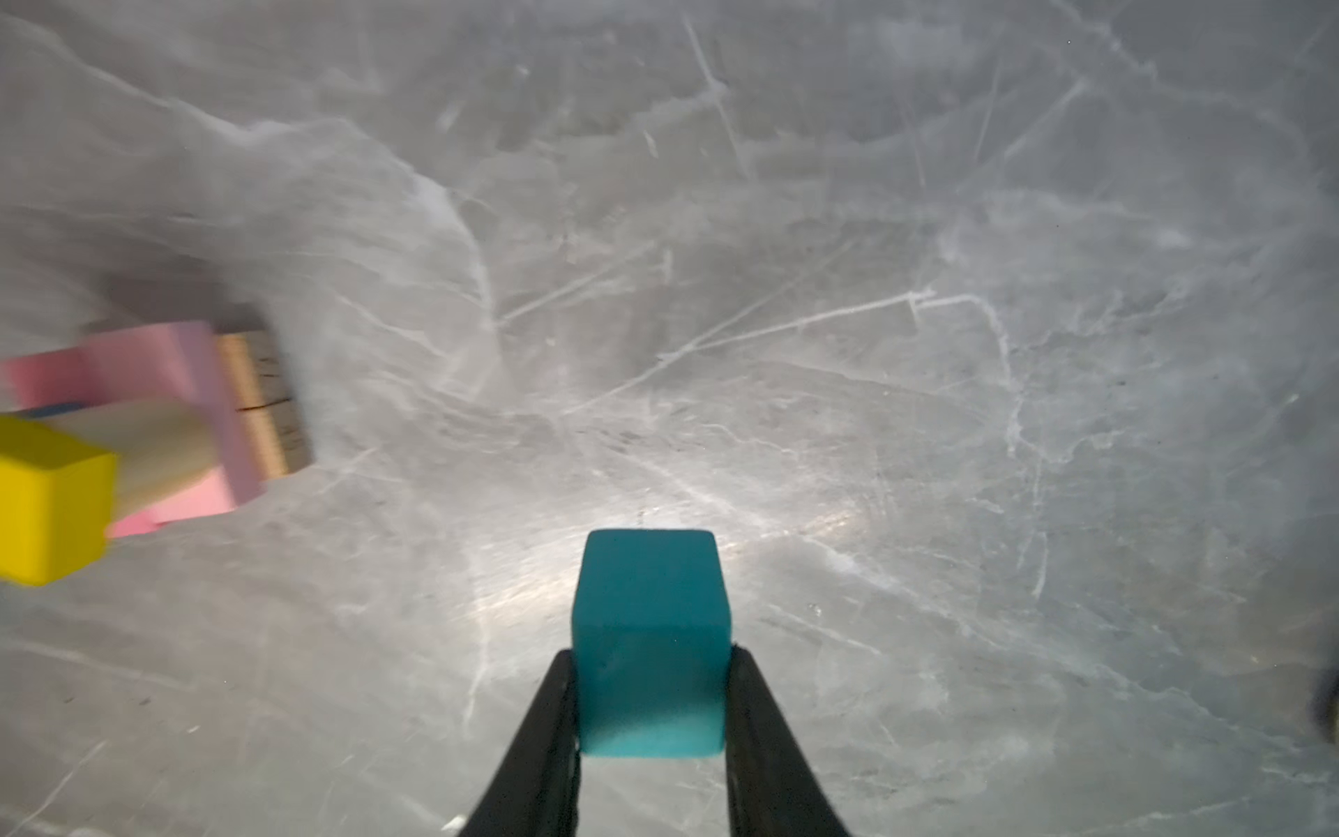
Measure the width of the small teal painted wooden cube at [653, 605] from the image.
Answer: 28 millimetres
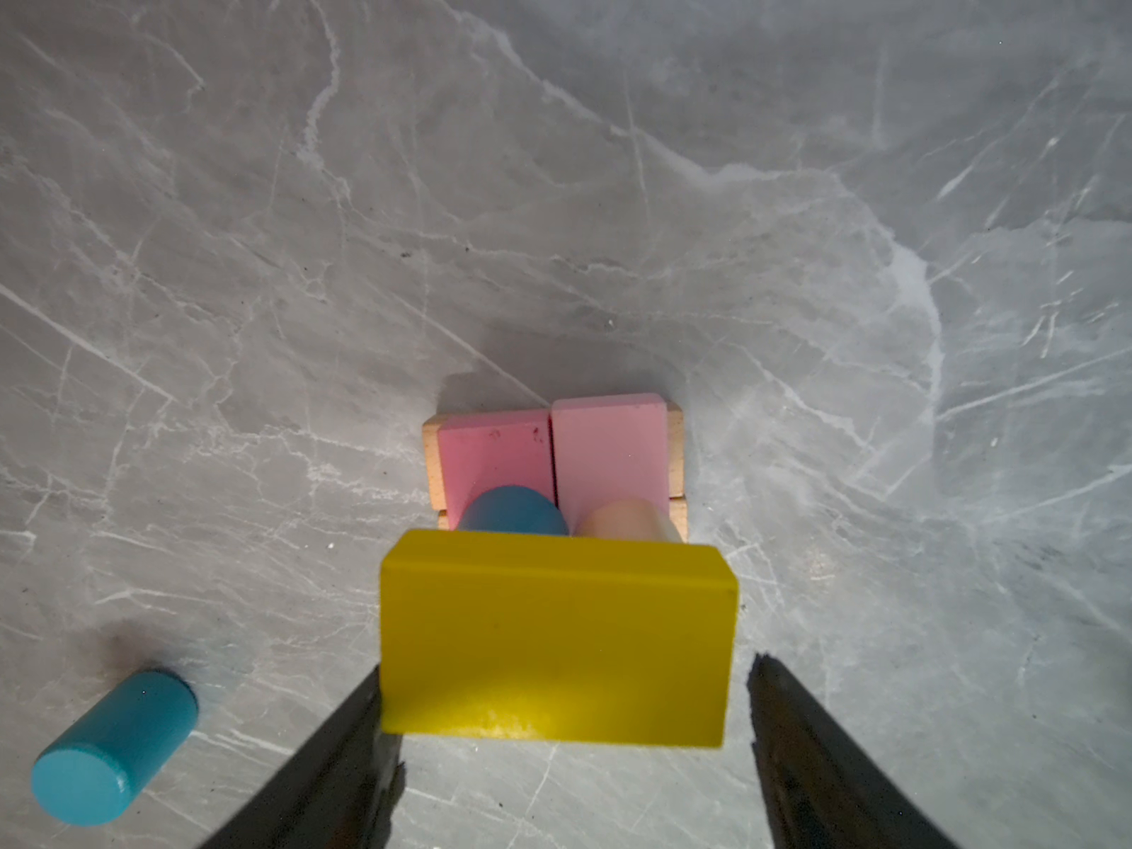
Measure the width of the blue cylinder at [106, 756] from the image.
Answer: 28 millimetres
